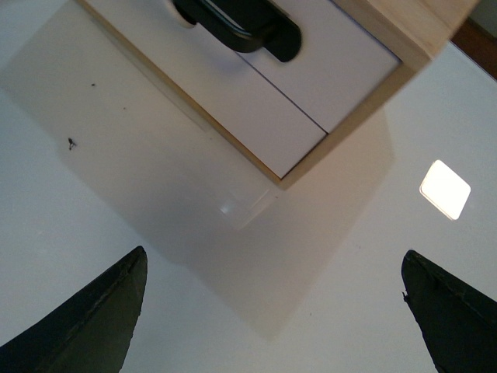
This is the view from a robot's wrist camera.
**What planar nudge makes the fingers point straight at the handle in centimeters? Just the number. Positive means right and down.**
-1.0, -6.3

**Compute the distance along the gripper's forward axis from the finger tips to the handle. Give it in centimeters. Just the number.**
14.0

